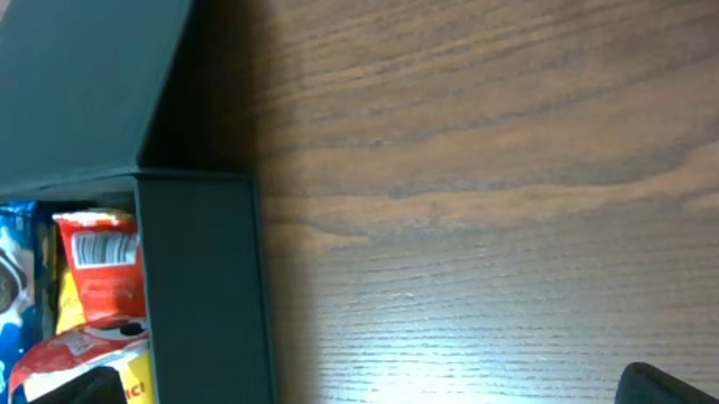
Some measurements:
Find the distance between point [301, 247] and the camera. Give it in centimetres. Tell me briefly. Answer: It's about 27.5cm away.
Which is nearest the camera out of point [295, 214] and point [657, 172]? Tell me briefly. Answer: Point [657, 172] is the nearer one.
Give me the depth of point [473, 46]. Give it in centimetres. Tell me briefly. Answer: Depth: 23.1cm.
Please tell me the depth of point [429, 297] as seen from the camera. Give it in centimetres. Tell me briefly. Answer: The camera is 24.3cm from point [429, 297].
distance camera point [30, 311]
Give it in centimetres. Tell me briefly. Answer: 30.7cm.
